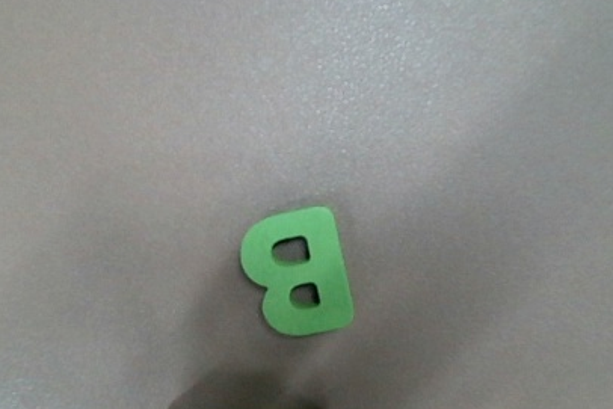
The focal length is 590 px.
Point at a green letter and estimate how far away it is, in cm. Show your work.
Location: (293, 317)
Edges: (282, 213), (308, 334)
Apparent size = √((308 - 282)² + (334 - 213)²) = 124 px
Physical size ≈ 3.1 cm
Depth = focal length · physical size / apparent size = 590 · 3.1 / 124 = 14.8 cm
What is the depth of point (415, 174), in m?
0.148
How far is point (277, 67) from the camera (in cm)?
14.7
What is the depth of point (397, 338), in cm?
15.2
